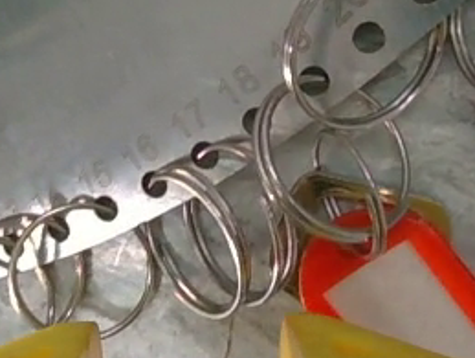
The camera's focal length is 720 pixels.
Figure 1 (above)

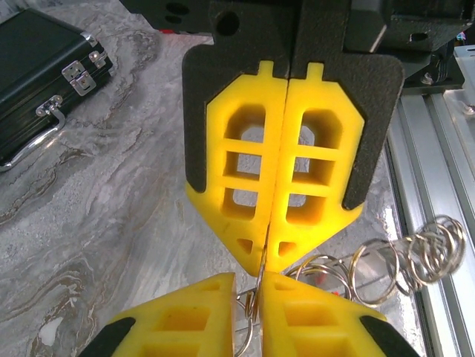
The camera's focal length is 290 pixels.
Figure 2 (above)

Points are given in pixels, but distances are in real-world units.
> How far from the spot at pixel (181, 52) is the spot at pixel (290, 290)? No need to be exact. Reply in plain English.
About 0.43m.
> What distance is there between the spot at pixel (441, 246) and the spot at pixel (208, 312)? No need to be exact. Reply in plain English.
Just about 0.23m.
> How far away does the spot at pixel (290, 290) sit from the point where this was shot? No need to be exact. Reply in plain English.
I'd say 0.08m.
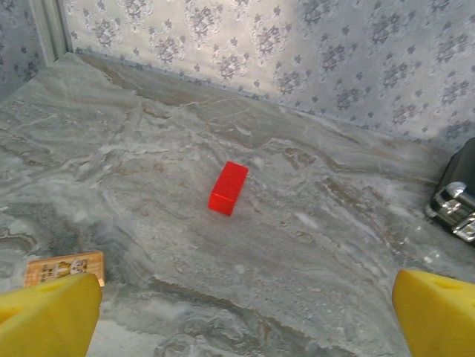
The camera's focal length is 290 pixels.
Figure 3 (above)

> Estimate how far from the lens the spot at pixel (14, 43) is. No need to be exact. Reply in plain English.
Approximately 0.45m.
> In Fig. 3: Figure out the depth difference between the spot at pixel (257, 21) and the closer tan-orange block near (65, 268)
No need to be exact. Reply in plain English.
The spot at pixel (257, 21) sits 0.22m further back.
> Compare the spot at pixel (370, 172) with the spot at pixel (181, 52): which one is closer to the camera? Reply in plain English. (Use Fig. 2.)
That's the spot at pixel (370, 172).
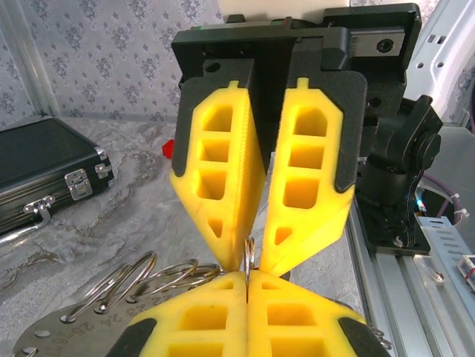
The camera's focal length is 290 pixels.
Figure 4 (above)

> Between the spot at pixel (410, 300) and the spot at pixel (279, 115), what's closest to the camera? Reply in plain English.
The spot at pixel (279, 115).
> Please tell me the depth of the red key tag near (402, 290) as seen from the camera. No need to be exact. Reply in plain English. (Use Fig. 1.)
I'd say 0.10m.
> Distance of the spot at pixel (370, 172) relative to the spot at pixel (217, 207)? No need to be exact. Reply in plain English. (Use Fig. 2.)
It's about 0.04m.
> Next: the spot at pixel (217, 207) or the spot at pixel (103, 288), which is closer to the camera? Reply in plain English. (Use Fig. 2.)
The spot at pixel (217, 207) is closer to the camera.
